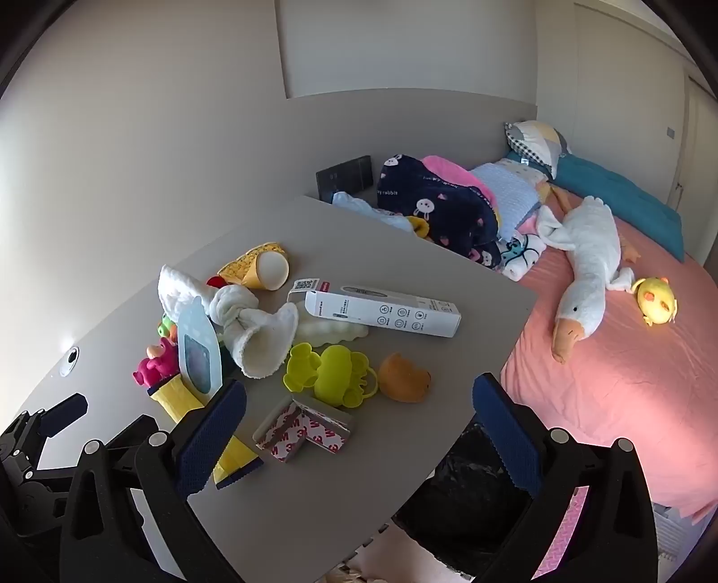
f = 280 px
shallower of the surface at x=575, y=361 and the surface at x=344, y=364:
the surface at x=344, y=364
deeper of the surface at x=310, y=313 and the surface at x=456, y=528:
the surface at x=456, y=528
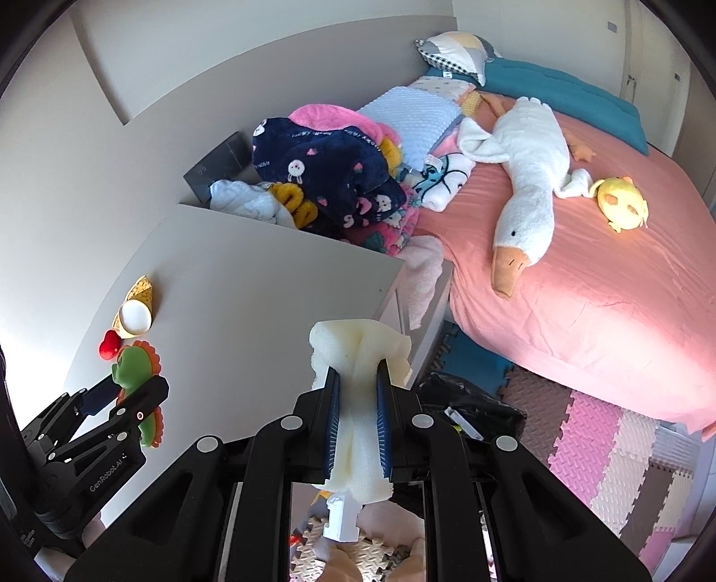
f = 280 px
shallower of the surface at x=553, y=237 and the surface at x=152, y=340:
the surface at x=152, y=340
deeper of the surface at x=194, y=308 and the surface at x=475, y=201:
the surface at x=475, y=201
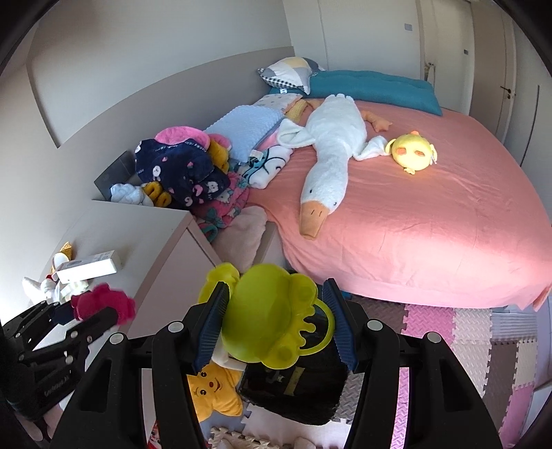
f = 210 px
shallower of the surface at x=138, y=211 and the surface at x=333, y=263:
the surface at x=138, y=211
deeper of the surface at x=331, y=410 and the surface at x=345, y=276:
the surface at x=345, y=276
